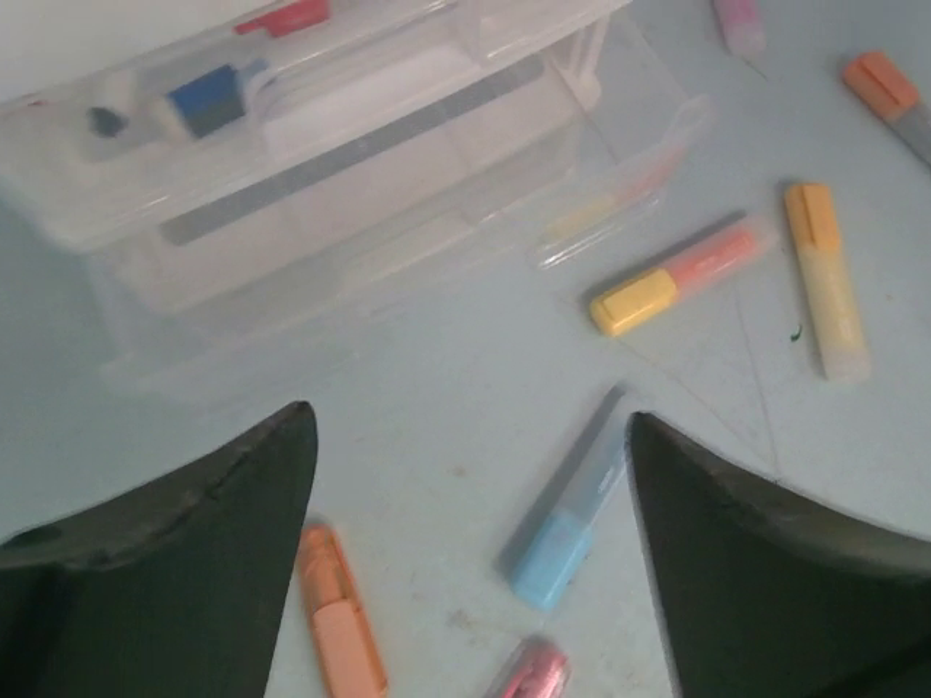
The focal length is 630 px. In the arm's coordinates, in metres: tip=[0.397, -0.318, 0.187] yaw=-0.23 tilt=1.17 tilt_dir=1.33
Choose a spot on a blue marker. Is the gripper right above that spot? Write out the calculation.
Blue marker: pixel (546, 567)
Spot straight below the gripper: (463, 483)
Gap right in the picture ≈ 0.038 m
Gap up in the picture ≈ -0.040 m
Picture right, in the arm's axes = (cos(yaw), sin(yaw)) = (cos(-0.23), sin(-0.23)) = (0.974, -0.228)
Picture up, in the arm's axes = (-sin(yaw), cos(yaw)) = (0.228, 0.974)
Move = gap right × picture right + gap up × picture up = 0.038 × (0.974, -0.228) + (-0.040) × (0.228, 0.974) = (0.028, -0.048) m
Target = tip + move = (0.397, -0.318) + (0.028, -0.048) = (0.425, -0.366) m
Length of the move = √(0.028² + (-0.048)²) = 0.056 m
Lined up (within 0.02 m)? 0.056 ≥ 0.02, so no
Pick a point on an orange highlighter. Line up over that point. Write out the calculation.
Orange highlighter: pixel (354, 672)
Spot straight below the gripper: (463, 483)
Gap right in the picture ≈ -0.050 m
Gap up in the picture ≈ -0.085 m
Picture right, in the arm's axes = (cos(yaw), sin(yaw)) = (cos(-0.23), sin(-0.23)) = (0.974, -0.228)
Picture up, in the arm's axes = (-sin(yaw), cos(yaw)) = (0.228, 0.974)
Move = gap right × picture right + gap up × picture up = -0.050 × (0.974, -0.228) + (-0.085) × (0.228, 0.974) = (-0.068, -0.071) m
Target = tip + move = (0.397, -0.318) + (-0.068, -0.071) = (0.329, -0.389) m
Length of the move = √((-0.068)² + (-0.071)²) = 0.098 m
Lined up already (within 0.02 m)? 0.098 ≥ 0.02, so no
